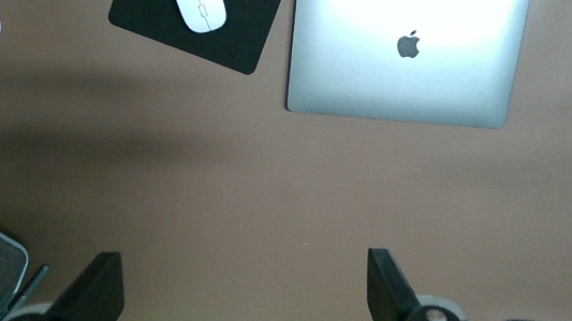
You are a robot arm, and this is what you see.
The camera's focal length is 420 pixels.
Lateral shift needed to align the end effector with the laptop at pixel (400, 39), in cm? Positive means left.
-17.6

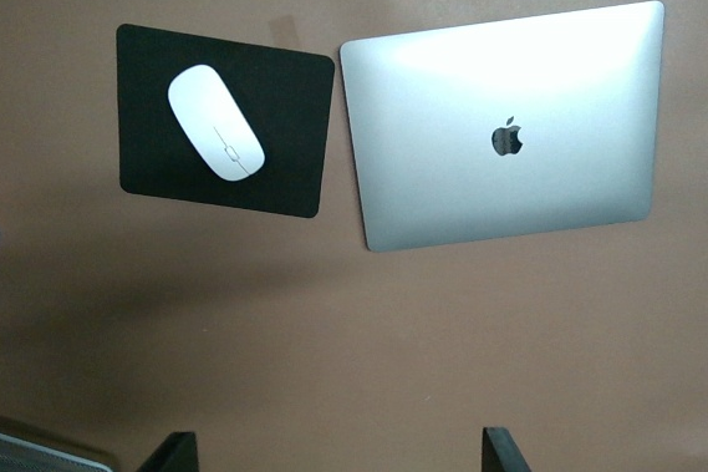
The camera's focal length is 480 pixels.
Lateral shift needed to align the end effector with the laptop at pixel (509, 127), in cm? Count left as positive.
-14.4

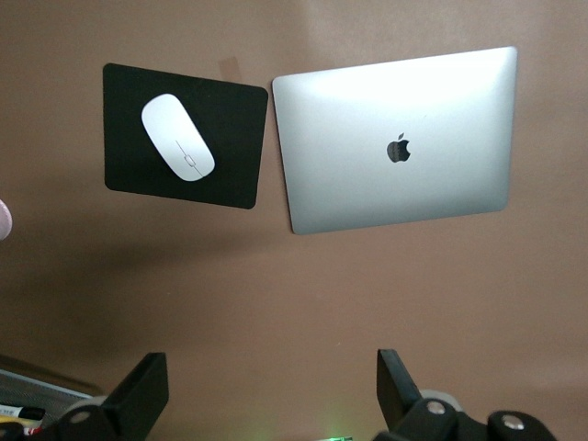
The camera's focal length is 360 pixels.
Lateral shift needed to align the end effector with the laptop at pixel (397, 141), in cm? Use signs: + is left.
-14.1

